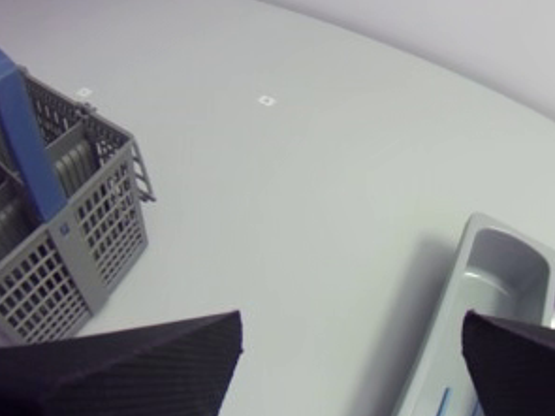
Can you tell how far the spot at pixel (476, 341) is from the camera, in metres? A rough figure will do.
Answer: 0.09
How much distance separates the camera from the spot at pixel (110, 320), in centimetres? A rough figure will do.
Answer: 31
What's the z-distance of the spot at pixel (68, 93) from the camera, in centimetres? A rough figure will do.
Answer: 49
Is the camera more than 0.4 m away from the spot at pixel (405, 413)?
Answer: no
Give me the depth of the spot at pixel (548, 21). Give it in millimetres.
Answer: 502
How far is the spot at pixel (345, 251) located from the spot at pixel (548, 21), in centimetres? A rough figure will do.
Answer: 48
